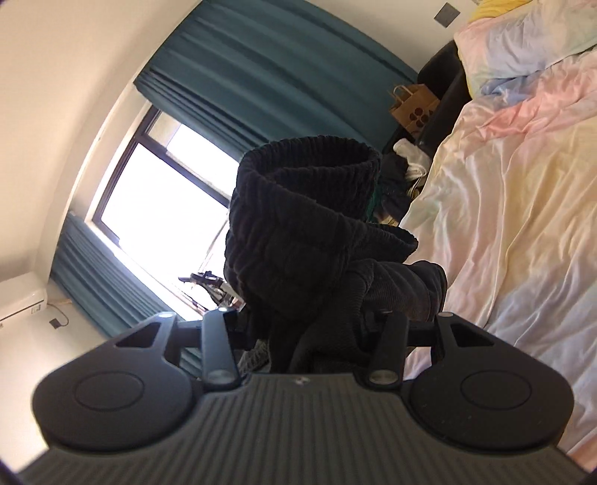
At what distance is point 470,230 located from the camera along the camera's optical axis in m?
0.37

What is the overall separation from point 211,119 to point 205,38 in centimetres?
63.8

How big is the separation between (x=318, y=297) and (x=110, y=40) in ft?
7.02

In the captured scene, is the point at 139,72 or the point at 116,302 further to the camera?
the point at 116,302

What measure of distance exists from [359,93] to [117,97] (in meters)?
1.70

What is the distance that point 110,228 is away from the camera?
6.415 ft

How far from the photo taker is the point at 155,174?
6.325 feet

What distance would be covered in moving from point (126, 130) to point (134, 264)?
1.06m

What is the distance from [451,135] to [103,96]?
2.14 meters

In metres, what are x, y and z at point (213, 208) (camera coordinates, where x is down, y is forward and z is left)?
(-0.164, 1.994, 0.669)

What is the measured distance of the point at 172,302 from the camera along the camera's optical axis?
1837mm

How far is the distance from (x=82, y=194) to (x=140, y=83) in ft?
3.43

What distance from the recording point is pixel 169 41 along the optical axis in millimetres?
1516

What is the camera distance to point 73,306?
1732 mm

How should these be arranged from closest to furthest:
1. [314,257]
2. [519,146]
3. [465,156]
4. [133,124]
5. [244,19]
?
[314,257]
[519,146]
[465,156]
[244,19]
[133,124]

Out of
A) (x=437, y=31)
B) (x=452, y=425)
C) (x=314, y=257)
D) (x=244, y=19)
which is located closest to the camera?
(x=452, y=425)

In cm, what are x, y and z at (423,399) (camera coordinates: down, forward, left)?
(3.5, 4.6, -2.5)

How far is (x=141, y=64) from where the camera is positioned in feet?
4.90

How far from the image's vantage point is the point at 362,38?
156.2cm

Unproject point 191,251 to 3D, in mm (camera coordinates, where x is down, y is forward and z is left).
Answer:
(163, 2062, 879)

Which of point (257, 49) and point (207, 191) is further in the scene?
point (207, 191)

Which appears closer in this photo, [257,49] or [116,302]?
[257,49]

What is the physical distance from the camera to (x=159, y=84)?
162.2 cm
